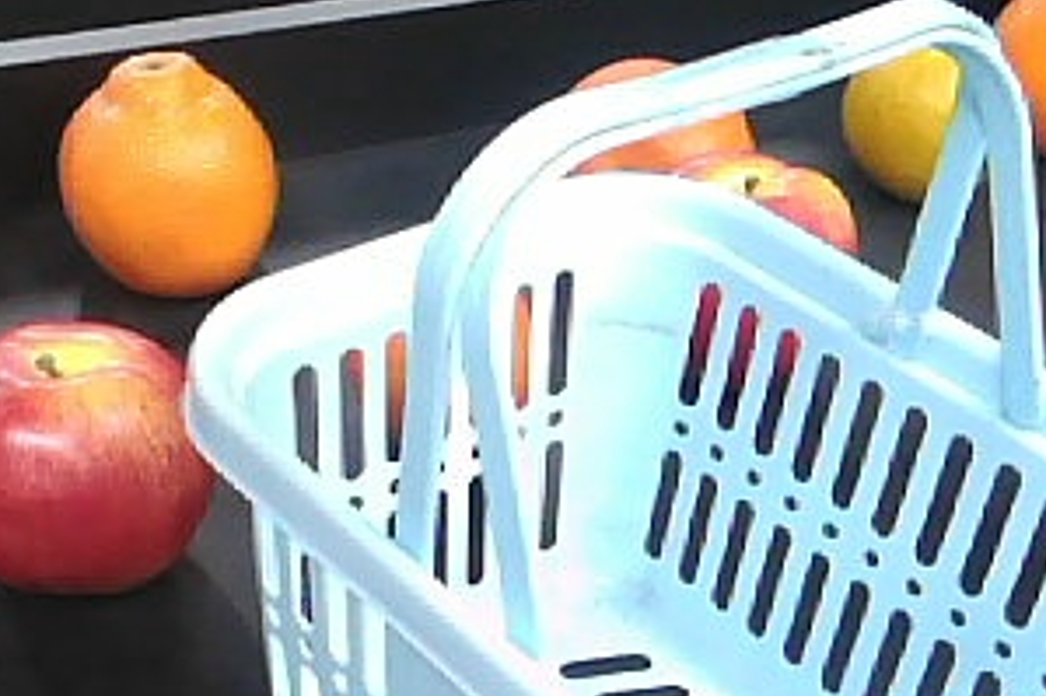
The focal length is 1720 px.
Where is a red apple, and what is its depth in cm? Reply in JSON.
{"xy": [68, 480], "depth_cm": 54.4}
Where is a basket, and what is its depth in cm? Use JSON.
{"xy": [729, 578], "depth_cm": 58.7}
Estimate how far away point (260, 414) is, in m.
0.464
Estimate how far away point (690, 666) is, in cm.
58.8
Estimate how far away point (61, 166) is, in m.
0.720
